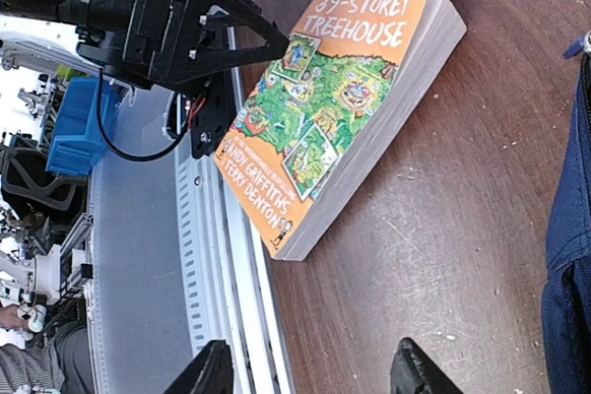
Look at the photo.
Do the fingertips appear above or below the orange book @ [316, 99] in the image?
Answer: below
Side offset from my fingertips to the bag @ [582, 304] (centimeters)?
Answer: 10.1 to the right
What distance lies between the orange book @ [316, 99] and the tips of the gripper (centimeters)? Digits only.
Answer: 17.7
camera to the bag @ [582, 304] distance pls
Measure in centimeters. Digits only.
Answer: 9.2
